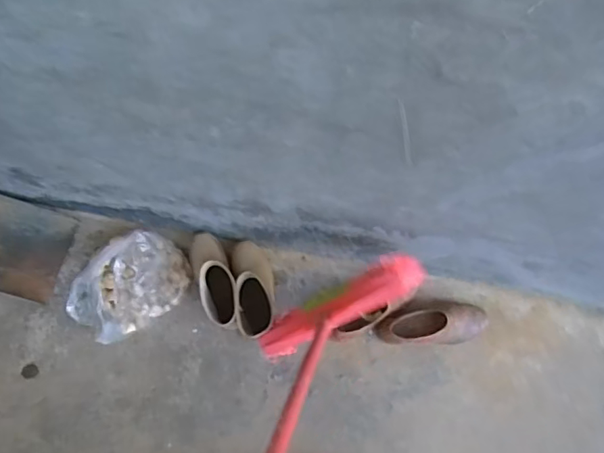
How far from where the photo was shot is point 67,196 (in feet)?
3.89

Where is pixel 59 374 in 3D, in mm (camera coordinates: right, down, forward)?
(-527, 321, 1129)

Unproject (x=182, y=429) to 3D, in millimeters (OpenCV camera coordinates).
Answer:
(-249, 422, 1095)

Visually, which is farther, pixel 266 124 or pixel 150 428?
pixel 150 428

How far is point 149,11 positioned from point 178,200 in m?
0.55

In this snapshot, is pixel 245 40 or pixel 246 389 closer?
pixel 245 40

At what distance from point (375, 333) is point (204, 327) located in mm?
366

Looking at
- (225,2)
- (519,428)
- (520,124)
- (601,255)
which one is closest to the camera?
(225,2)

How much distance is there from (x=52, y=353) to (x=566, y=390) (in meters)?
1.09

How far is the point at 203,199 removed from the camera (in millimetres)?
1036

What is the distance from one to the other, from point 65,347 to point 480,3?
3.476 feet

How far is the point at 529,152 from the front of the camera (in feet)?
2.17

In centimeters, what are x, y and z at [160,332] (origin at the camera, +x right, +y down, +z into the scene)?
(-31.2, 23.3, 116.1)

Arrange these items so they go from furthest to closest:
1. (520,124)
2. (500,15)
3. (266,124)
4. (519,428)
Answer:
(519,428) → (266,124) → (520,124) → (500,15)

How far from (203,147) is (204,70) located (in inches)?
8.14

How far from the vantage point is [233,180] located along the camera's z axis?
92.0 cm

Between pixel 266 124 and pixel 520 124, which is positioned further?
pixel 266 124

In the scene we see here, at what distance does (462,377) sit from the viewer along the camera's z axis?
1.12m

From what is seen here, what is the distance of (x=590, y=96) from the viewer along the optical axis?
0.55 m

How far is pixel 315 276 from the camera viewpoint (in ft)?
3.95

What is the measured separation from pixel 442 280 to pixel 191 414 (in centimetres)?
60.5

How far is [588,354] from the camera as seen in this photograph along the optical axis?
3.791ft

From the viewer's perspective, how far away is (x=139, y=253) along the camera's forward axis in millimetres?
1092
